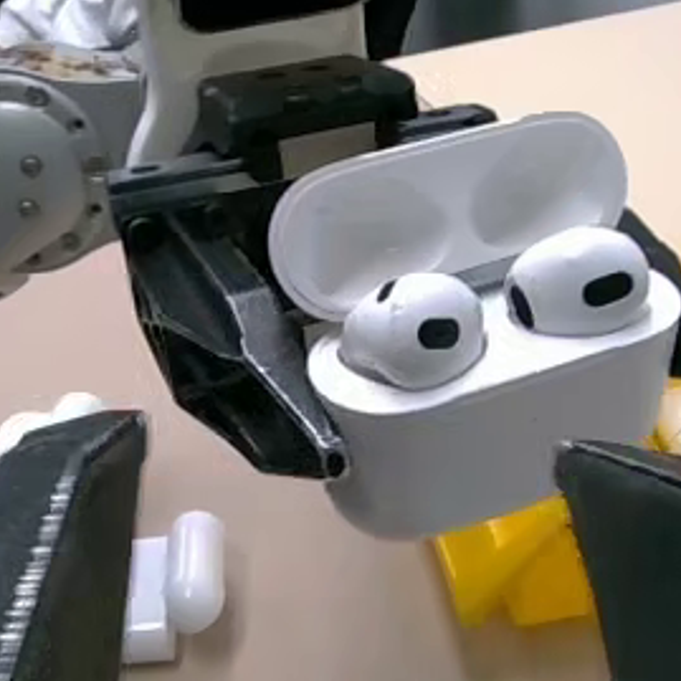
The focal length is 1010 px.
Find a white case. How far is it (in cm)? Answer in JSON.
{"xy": [454, 456], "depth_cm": 13.3}
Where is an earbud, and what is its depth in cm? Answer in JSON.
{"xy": [413, 332], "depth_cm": 12.3}
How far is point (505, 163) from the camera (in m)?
0.14
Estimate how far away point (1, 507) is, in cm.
7.3
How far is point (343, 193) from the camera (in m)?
0.14
